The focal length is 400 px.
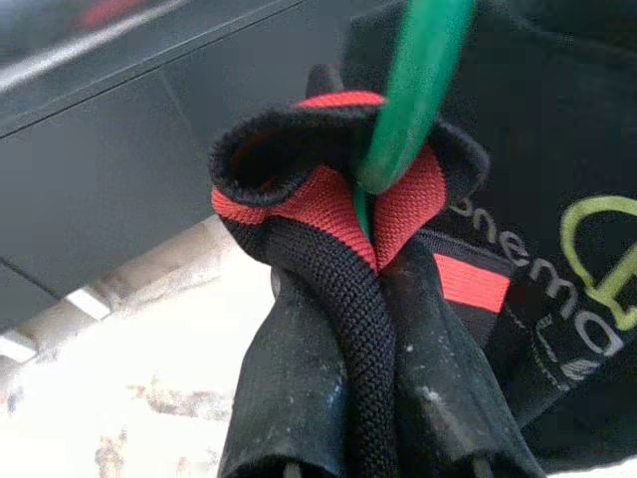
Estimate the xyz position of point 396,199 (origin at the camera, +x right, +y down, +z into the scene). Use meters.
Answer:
(0.014, -0.008, 0.075)

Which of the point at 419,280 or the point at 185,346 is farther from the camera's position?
the point at 185,346

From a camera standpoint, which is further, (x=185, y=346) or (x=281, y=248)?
(x=185, y=346)

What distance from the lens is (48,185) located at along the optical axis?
1.907 ft

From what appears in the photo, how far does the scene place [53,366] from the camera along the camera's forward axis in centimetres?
92.9

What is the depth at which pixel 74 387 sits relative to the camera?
2.921 ft

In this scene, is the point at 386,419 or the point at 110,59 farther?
the point at 110,59

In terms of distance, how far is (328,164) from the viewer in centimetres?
7.0

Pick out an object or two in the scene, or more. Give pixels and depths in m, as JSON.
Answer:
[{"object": "ribbed collar", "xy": [328, 213], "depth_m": 0.067}]

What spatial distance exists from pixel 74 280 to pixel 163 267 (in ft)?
1.045

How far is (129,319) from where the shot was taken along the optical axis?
971 millimetres

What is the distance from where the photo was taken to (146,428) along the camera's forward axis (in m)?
0.813

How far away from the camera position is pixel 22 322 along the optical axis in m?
0.732

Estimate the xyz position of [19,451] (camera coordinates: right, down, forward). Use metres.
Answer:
(-0.622, 0.430, 0.825)

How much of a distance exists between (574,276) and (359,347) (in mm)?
187

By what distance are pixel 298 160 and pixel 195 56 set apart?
590 millimetres

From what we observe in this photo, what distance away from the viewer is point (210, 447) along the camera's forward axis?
77.0cm

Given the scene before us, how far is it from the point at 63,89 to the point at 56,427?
71.6cm
